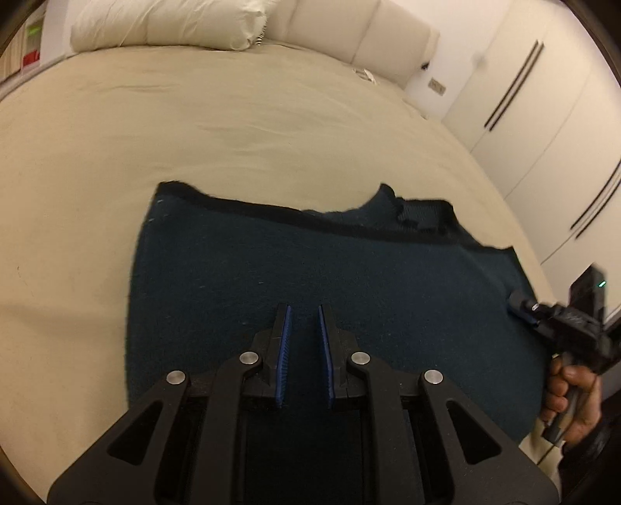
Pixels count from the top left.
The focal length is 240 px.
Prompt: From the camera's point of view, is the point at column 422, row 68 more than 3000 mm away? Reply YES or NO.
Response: NO

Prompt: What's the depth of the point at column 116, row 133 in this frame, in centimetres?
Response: 18.9 cm

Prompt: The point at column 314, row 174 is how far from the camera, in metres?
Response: 0.249 m

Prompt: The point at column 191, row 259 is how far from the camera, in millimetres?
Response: 117 mm

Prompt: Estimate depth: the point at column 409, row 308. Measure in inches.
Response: 5.9 in

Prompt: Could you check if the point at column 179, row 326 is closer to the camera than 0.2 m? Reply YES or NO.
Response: YES

